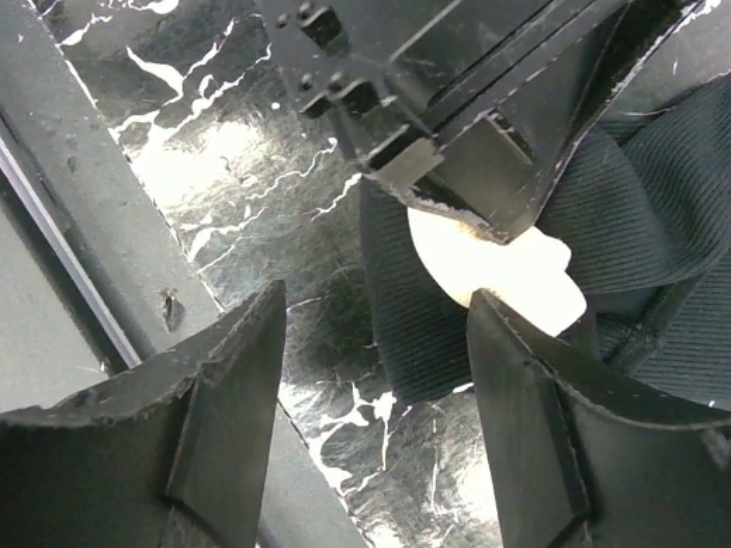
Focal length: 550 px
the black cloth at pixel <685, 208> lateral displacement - 0.090 m right.
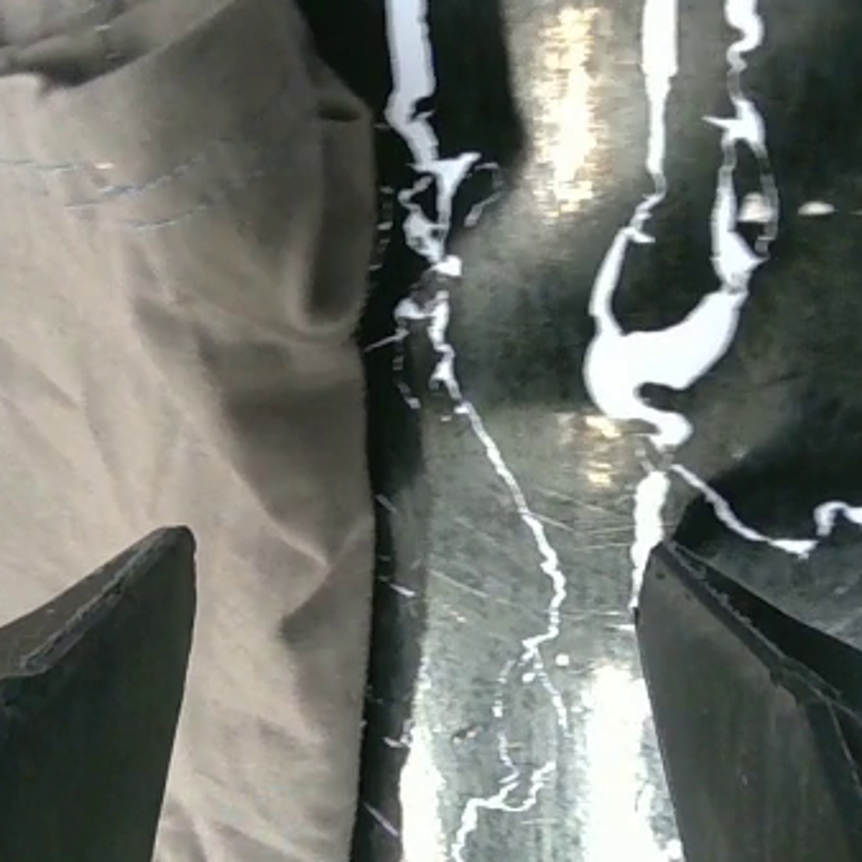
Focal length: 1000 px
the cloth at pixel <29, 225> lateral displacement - 0.069 m left.
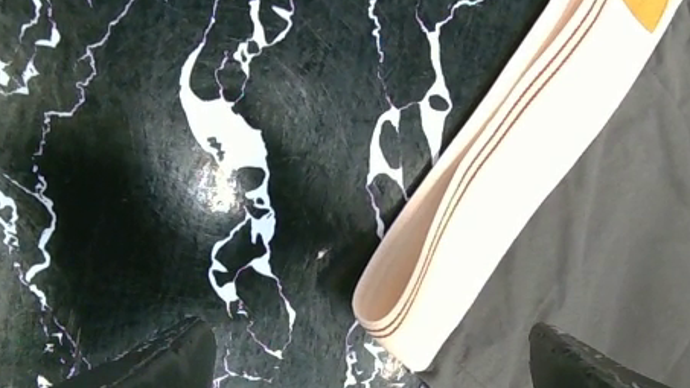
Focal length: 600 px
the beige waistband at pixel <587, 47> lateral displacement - 0.067 m right.
